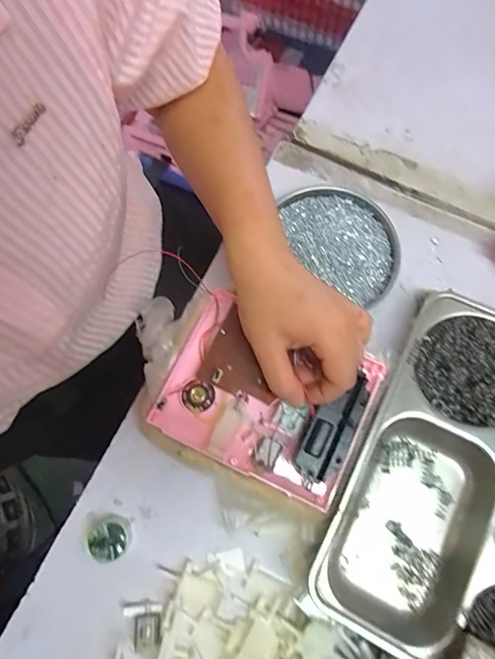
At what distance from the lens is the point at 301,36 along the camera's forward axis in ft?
4.287

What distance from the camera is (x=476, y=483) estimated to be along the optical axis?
0.361 metres

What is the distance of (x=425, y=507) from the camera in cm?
36.8

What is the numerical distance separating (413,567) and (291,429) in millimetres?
151

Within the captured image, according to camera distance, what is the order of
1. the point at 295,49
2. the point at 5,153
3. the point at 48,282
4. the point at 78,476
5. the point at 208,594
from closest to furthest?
the point at 5,153 < the point at 48,282 < the point at 208,594 < the point at 78,476 < the point at 295,49

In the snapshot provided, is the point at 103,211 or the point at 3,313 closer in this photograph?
the point at 3,313

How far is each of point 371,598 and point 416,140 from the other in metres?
0.440

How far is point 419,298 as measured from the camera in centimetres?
42.4

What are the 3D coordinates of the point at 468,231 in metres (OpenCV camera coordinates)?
(0.226, -0.100, 0.440)

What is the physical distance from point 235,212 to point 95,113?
0.115m

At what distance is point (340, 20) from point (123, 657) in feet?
4.772

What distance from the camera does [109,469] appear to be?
1.264 feet

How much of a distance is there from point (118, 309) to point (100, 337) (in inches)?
1.43

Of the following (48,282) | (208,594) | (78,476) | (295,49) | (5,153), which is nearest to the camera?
(5,153)

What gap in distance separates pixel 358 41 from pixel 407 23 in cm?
6.7

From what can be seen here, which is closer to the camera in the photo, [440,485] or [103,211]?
[103,211]

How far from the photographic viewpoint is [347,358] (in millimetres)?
305

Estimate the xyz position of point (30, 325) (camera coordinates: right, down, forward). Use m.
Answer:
(-0.146, -0.002, 0.289)

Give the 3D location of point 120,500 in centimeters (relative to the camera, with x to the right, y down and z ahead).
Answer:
(-11.2, 15.1, 38.0)

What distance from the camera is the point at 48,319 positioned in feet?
0.986

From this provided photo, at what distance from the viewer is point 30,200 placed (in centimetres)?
26.8

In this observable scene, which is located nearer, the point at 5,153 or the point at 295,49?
the point at 5,153

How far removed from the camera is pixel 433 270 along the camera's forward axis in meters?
0.432
